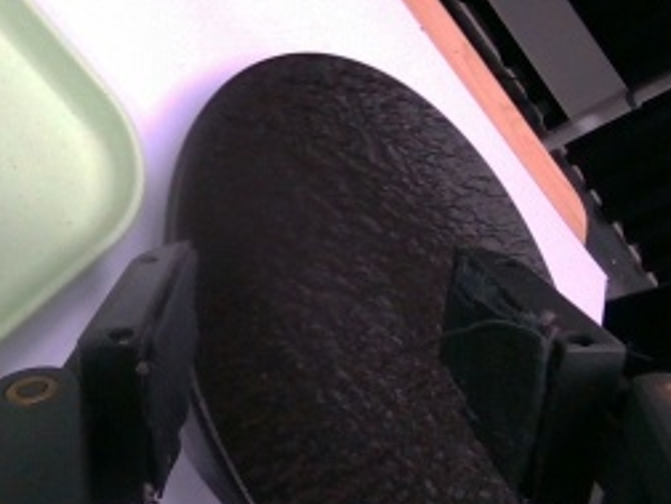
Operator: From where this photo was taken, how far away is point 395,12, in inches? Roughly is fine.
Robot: 13 inches
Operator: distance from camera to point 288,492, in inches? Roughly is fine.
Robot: 6 inches
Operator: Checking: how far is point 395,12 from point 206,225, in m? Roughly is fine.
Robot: 0.22 meters
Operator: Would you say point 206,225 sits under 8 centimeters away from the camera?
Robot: no
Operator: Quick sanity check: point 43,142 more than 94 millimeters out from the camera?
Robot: yes
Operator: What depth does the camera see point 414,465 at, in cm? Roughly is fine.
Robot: 20 centimeters
